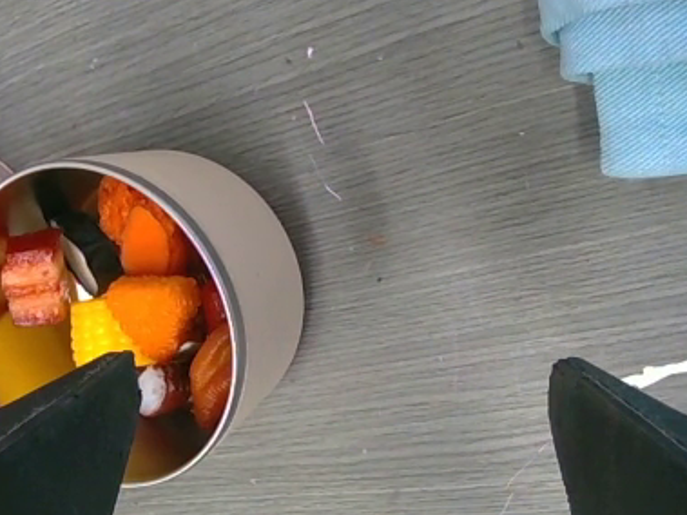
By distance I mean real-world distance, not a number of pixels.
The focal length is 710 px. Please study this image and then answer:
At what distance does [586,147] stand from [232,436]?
0.606 feet

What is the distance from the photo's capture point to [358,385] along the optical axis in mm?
280

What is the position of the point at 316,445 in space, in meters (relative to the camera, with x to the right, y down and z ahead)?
(-0.011, 0.078, 0.292)

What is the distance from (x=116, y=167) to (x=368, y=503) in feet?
0.546

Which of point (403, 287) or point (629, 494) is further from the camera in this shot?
point (403, 287)

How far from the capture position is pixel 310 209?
0.272 m

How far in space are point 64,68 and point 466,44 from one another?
0.166 metres

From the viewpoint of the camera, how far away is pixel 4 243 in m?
0.258

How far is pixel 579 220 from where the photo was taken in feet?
0.788

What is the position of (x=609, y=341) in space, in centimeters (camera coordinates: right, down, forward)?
(9.3, 2.9, 24.5)

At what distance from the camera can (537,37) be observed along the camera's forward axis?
233mm

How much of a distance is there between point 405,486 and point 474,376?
0.057 m

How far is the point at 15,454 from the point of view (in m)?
0.096

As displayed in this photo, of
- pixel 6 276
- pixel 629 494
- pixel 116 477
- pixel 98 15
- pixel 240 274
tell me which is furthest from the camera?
pixel 98 15

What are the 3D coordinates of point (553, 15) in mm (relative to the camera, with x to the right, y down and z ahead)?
(59, -67, 199)

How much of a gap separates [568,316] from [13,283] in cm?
20.0

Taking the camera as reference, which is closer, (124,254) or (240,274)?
(240,274)

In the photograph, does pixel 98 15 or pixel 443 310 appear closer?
pixel 443 310

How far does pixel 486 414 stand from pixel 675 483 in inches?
7.03

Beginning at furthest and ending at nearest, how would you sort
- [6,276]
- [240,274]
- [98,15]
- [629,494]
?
[98,15] → [6,276] → [240,274] → [629,494]

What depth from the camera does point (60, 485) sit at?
11.0 cm

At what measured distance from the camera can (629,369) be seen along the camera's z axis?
0.244 m

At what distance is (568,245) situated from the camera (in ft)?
0.797
